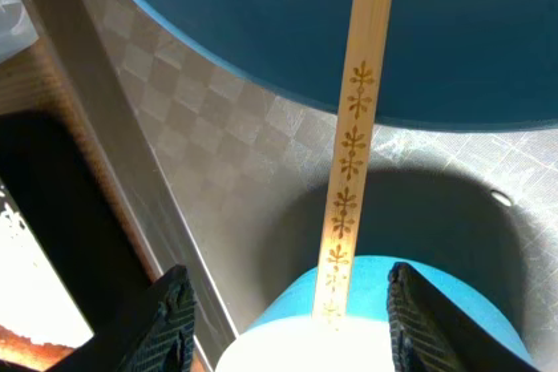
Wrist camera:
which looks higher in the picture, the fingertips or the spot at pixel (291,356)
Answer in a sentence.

In the picture, the fingertips appear higher than the spot at pixel (291,356).

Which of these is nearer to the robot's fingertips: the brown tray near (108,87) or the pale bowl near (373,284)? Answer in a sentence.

Looking at the brown tray near (108,87) and the pale bowl near (373,284), the one closer to the robot's fingers is the pale bowl.

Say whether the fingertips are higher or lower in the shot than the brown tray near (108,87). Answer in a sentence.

The fingertips are lower in the shot.

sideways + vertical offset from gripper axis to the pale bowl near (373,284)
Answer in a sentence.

To line the gripper up with the pale bowl near (373,284) in its own frame, it should move 3.0 cm to the right and 2.7 cm down.

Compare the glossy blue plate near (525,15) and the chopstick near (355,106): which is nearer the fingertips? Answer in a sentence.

For the glossy blue plate near (525,15) versus the chopstick near (355,106), the item nearer the tool tip is the chopstick.

